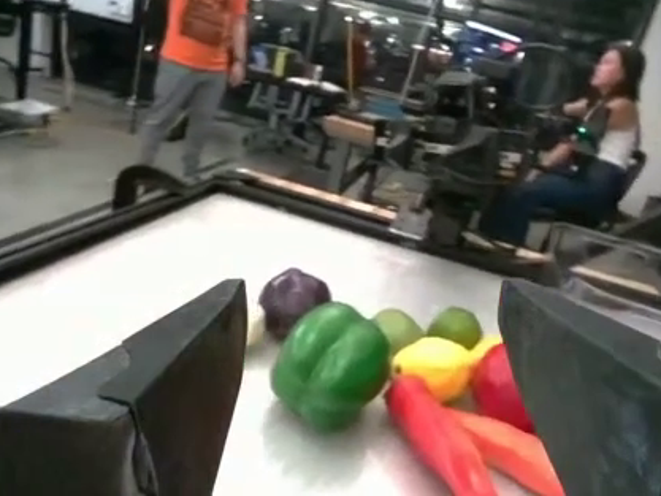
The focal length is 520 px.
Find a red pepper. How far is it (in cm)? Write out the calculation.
Pixel: (436, 434)
Endpoints: (422, 457), (459, 425)
Apparent size = √((459 - 422)² + (457 - 425)²) = 49 px
Real size ≈ 3.1 cm
Depth = focal length · real size / apparent size = 520 · 3.1 / 49 = 32.9 cm
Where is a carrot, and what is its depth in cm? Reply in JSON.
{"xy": [514, 454], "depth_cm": 34.1}
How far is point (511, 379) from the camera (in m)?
0.368
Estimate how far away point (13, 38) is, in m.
4.314
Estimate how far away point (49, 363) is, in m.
0.355
